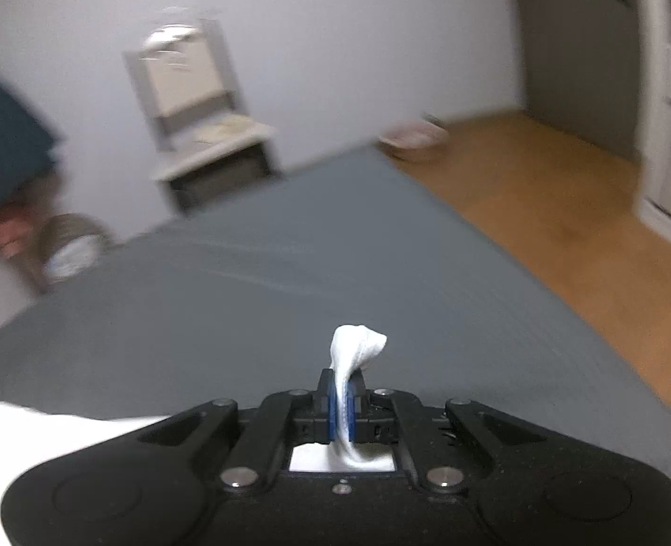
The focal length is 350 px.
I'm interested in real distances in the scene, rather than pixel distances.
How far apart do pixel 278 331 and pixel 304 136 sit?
1488mm

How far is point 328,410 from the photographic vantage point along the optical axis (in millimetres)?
96

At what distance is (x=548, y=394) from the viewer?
0.727ft

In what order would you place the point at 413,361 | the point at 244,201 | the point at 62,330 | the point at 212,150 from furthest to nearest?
1. the point at 212,150
2. the point at 244,201
3. the point at 62,330
4. the point at 413,361

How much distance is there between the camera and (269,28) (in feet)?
4.13

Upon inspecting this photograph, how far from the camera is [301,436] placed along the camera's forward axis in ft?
0.30

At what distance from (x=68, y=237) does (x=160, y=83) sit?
0.83 meters

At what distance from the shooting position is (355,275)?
0.36 m

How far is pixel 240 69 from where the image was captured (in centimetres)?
132.4

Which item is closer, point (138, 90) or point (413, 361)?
point (413, 361)

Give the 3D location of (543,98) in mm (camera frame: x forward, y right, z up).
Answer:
(1718, 1299, 1128)

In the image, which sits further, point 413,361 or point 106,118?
point 106,118

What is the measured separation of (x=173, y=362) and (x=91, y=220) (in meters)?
1.54

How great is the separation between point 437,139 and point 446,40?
2.004ft

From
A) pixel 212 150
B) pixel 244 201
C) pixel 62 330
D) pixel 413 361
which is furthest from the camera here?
pixel 212 150

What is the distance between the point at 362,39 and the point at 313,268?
156.6cm

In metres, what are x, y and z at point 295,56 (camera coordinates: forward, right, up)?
(1.381, -0.187, 0.999)

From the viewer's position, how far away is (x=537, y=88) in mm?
1725

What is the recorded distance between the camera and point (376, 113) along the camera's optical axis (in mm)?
1687

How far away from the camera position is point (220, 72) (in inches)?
50.77

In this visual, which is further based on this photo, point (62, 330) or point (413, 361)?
point (62, 330)

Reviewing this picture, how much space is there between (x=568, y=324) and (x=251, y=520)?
316mm

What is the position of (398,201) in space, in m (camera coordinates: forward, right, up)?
(0.453, 0.083, 0.095)
